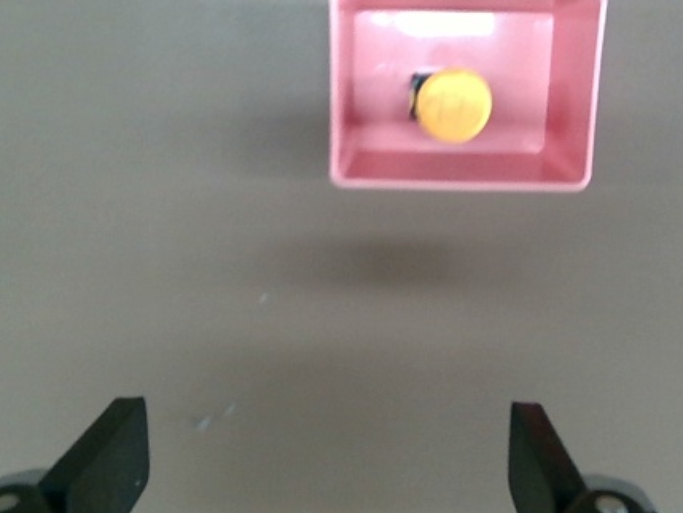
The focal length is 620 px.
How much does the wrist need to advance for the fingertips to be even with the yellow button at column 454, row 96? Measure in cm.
Approximately 16.6 cm.
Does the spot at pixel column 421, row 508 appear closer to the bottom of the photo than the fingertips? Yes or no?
Yes.
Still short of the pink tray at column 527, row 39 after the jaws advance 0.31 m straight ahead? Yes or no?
No.
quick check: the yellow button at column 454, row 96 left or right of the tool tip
Right.
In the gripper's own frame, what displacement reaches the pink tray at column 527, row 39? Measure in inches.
Right by 4.3 in / up by 5.1 in / forward by 9.6 in.
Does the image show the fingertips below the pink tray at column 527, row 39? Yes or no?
Yes.
